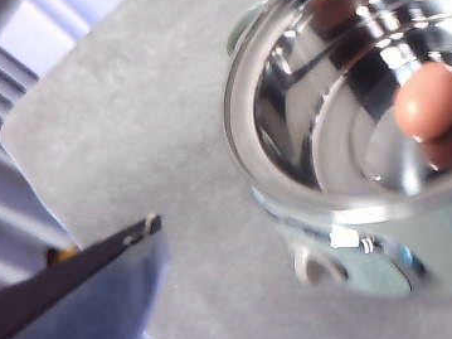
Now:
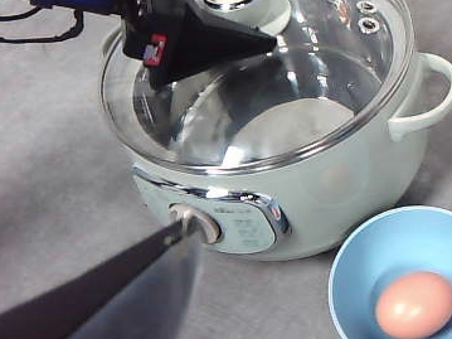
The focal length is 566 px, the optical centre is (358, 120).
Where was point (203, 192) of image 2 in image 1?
[324, 231]
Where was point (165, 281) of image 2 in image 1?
on the gripper
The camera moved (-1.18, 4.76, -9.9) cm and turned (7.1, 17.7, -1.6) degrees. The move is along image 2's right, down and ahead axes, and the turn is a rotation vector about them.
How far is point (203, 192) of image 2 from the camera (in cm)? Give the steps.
Match in image 1: (324, 231)
Lens distortion: small
With the camera's turn undone = (324, 231) rotated by (-7.1, -17.7, 1.6) degrees = (130, 314)
Shift in y = 314 - 192 = 122 px
Pixels from centre = 314 - 120 = 194 px
Depth = (focal length · move down - pixels from centre · move ahead) / shift = (566 · 4.76 - 194 · (-9.9)) / 122 = (2694.16 - (-1920.6)) / 122 = 4614.76 / 122 = 37.8 cm
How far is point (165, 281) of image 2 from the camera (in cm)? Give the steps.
Match in image 1: it moves with the camera, so can't triangulate
Depth ≈ 10.8 cm
